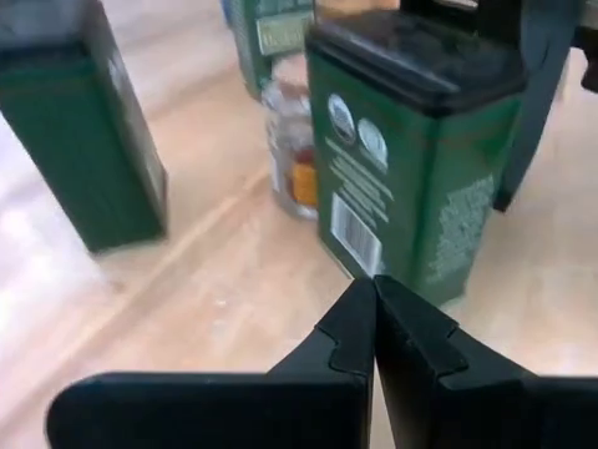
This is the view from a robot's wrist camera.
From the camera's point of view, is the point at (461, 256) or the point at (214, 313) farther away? The point at (214, 313) is deeper.
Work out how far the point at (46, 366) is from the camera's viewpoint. 5.1 inches from the camera.
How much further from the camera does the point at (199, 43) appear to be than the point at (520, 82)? Close to 10.8 inches.
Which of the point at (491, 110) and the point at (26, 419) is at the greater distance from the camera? The point at (26, 419) is more distant.
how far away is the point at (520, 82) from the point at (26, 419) I'd say 6.2 inches.
